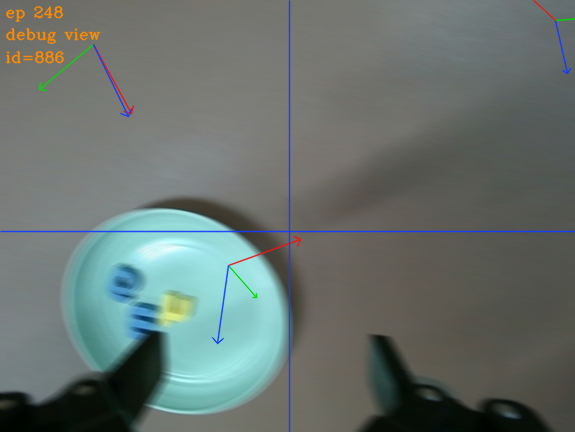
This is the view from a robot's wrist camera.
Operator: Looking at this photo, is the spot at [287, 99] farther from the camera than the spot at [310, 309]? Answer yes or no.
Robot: no
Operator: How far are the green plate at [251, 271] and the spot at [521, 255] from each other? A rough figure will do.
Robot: 9 inches
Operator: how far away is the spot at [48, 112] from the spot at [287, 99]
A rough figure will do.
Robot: It comes to 8 inches.
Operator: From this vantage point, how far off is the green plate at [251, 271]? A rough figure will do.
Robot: It's roughly 12 inches from the lens.
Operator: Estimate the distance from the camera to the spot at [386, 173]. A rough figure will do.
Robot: Depth: 11 inches.
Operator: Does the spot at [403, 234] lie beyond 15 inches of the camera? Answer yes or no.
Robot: no
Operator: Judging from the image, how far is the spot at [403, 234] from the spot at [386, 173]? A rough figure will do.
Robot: Approximately 2 inches.
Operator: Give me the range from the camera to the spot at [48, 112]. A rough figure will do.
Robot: About 12 inches.
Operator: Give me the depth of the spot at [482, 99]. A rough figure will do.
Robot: Close to 10 inches.
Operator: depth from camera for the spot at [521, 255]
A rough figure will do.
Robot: About 11 inches from the camera.
